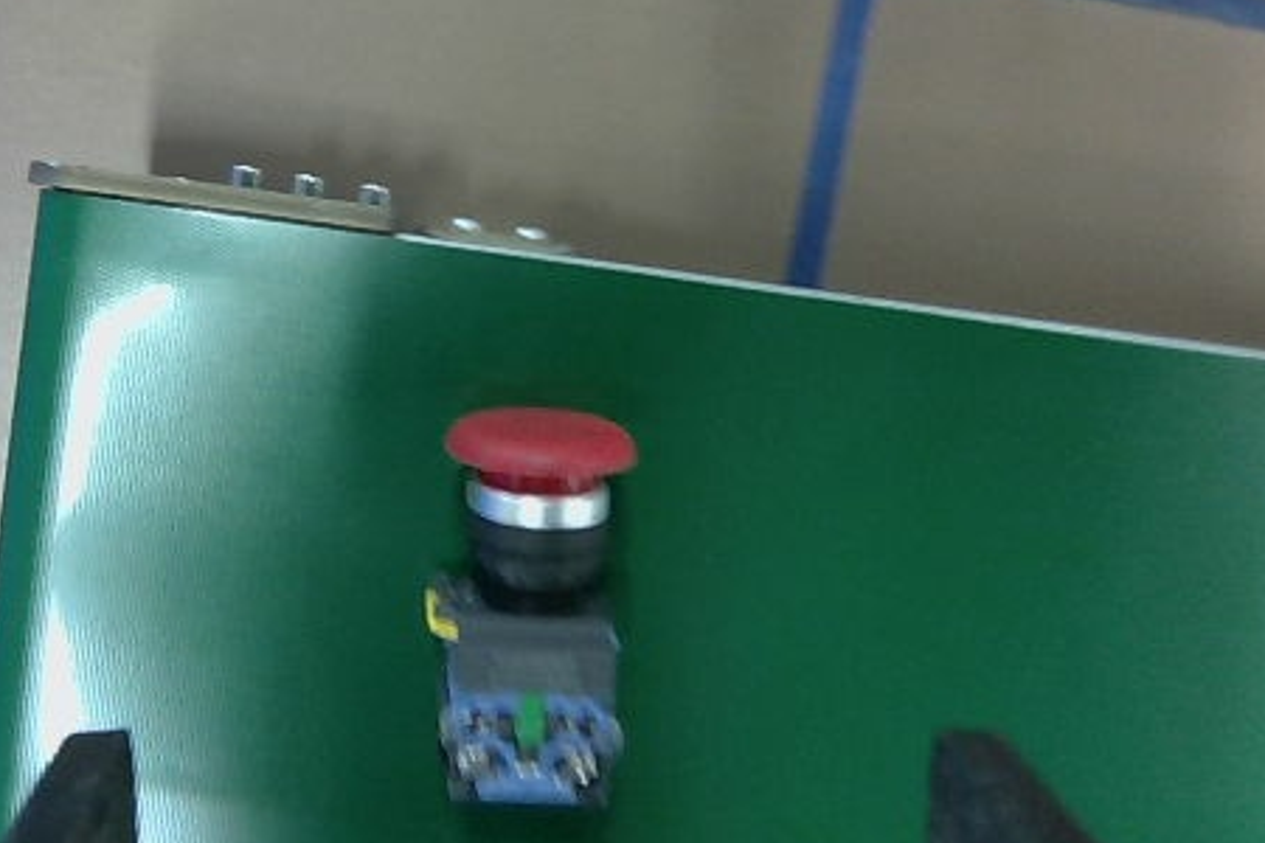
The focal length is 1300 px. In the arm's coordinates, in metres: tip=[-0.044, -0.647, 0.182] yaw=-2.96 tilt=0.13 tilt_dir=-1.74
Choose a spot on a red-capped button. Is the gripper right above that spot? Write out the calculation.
Red-capped button: at (532, 451)
Spot straight below the gripper: (481, 554)
Error right in the image ~ 0.011 m
Error up in the image ~ 0.023 m
Image right, in the arm's axes = (cos(yaw), sin(yaw)) = (cos(-2.96), sin(-2.96)) = (-0.984, -0.181)
Image up, in the arm's axes = (-sin(yaw), cos(yaw)) = (0.181, -0.984)
Move = error right * image right + error up * image up = 0.011 * (-0.984, -0.181) + 0.023 * (0.181, -0.984) = (-0.007, -0.025) m
Target = tip + move = (-0.044, -0.647) + (-0.007, -0.025) = (-0.051, -0.672) m
Length of the move = sqrt((-0.007)**2 + (-0.025)**2) = 0.026 m
Lined up (within 0.02 m)? 0.026 >= 0.02, so no
